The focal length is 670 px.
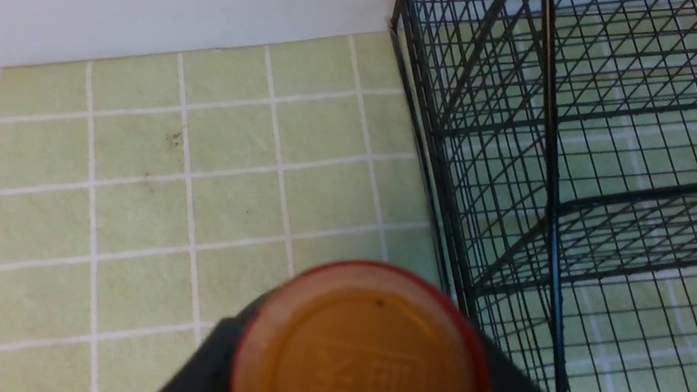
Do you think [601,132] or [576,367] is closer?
[576,367]

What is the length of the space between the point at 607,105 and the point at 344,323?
1.094 ft

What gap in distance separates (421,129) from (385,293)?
0.929ft

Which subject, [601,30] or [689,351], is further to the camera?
[601,30]

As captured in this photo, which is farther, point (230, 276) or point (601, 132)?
point (601, 132)

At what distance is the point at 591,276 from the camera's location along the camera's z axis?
343 millimetres

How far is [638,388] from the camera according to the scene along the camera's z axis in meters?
0.33

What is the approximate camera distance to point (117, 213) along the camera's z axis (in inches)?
13.33

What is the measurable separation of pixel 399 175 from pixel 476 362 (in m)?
0.27

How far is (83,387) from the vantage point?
309 millimetres

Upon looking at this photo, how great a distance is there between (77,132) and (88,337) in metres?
0.11

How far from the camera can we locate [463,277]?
299mm

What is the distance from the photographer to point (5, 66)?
1.182ft

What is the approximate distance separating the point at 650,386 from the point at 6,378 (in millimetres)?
303

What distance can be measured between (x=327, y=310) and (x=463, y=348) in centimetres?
1.8

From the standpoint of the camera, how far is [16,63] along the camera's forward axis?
1.179 feet

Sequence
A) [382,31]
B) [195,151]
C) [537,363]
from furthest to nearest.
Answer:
[382,31] → [195,151] → [537,363]

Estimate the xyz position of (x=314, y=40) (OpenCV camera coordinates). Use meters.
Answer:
(-0.019, -0.088, 0.382)

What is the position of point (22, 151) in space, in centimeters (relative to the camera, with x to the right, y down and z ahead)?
(-16.8, -2.3, 34.6)

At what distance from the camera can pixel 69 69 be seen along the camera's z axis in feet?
1.19

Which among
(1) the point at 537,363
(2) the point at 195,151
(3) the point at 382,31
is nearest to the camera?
(1) the point at 537,363

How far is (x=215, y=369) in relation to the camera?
9.3cm

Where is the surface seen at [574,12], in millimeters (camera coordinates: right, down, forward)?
(131, -106, 397)
